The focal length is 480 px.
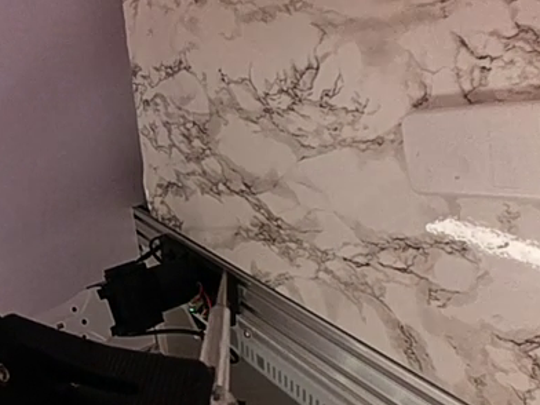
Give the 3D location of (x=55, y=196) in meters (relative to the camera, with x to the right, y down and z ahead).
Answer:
(-0.337, -0.013, 0.699)

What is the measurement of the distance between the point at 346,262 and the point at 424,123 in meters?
0.156

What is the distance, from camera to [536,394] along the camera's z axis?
266 mm

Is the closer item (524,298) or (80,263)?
(524,298)

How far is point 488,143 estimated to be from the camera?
0.815ft

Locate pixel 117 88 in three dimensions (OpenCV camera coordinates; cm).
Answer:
(-23.9, -18.5, 71.9)

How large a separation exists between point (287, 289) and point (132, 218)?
405 millimetres

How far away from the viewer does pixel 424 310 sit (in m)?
0.337

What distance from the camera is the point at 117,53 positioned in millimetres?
706

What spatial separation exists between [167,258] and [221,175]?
0.644 feet

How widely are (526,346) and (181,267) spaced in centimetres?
44.4

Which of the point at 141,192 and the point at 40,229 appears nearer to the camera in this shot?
the point at 40,229

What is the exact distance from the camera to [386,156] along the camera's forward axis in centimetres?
33.7

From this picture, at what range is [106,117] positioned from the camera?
72.0 cm

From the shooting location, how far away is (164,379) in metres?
0.097

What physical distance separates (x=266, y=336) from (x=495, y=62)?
38.7 cm

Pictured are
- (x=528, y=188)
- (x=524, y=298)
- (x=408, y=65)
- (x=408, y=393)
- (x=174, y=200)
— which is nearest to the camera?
(x=528, y=188)

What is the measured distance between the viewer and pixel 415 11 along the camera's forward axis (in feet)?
0.928

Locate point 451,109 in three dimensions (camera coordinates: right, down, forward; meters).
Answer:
(0.108, -0.055, 0.266)

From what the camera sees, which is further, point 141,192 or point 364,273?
point 141,192

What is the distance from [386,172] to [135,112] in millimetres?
522

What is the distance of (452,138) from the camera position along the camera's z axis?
0.874 ft

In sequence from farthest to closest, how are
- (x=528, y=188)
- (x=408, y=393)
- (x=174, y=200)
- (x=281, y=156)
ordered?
(x=174, y=200) → (x=281, y=156) → (x=408, y=393) → (x=528, y=188)
